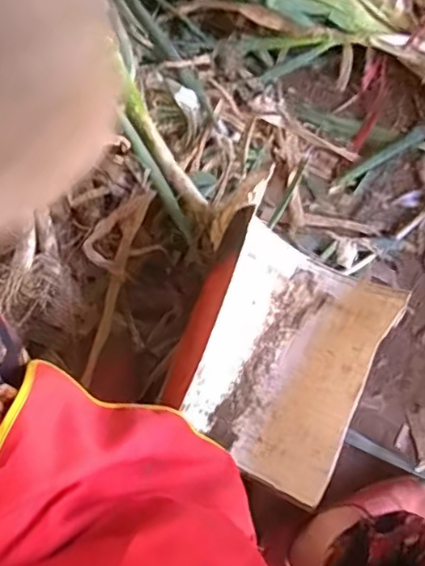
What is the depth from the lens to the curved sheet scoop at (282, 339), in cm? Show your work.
Opposite edges: (329, 266), (240, 470)
Real span across the view ≈ 30.3 cm
Span in pixels = √((329 - 240)² + (470 - 266)²) = 223 px
Focal length ≈ 570 px
Distance from the camera = focal length × real span / span in pixels = 570 × 30.3 / 223 = 77.4 cm
